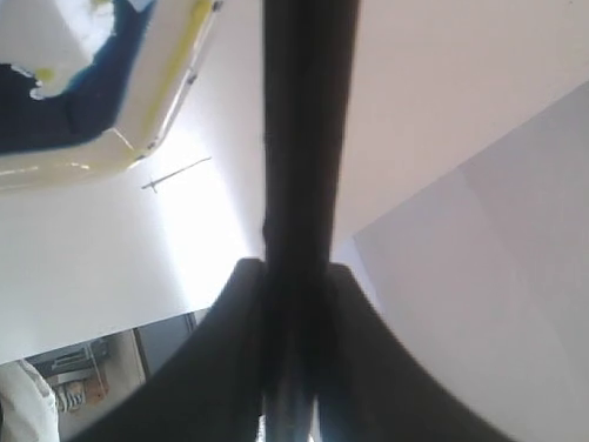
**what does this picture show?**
a dark, blurry gripper-like shape reaches across a pale surface, with part of a dark blue and cream item with yellowish edges at the upper left.

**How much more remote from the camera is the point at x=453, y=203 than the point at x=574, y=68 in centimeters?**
19.0 centimetres.

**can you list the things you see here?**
a dark blurry shape up close, a pale surface, part of a blue and cream item with yellowish edges, a thin dark line on the surface, and some clutter at the lower left.

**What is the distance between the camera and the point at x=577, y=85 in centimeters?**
40.4 centimetres.

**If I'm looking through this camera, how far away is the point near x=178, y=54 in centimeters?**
17.3 centimetres.

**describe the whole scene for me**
the view is tilted, with a dark, out-of-focus shape that looks like part of the gripper running down the middle. behind it is a pale surface with a bright glare, and a dark blue item with a cream and yellow rim pokes in at the upper left. past the surface there's a plain grey area on the right and some clutter at the lower left.

